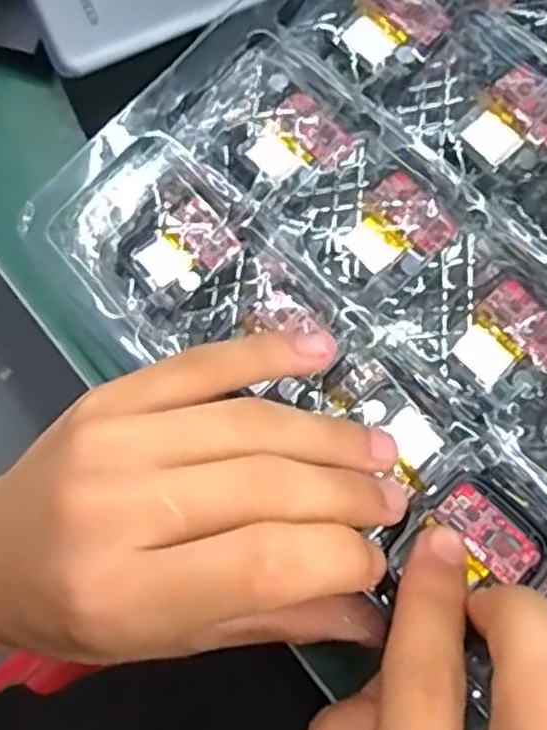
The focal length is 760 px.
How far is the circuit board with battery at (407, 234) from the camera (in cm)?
25.1
